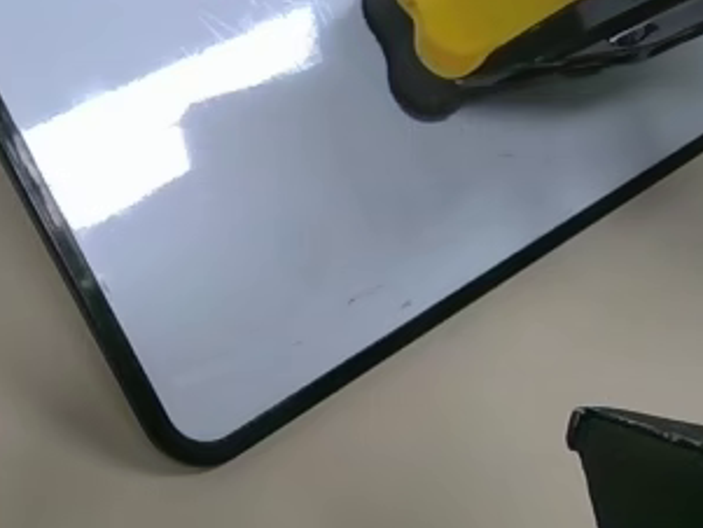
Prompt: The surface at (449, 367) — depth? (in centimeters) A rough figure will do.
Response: It's about 22 centimeters away.

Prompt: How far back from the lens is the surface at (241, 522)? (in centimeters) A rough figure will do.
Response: 18 centimeters, roughly.

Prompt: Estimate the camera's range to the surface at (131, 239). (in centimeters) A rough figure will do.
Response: Depth: 18 centimeters.

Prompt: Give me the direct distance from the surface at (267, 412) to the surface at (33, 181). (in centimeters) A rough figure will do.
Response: Approximately 7 centimeters.

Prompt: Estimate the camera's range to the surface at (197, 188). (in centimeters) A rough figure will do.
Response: Its depth is about 19 centimeters.

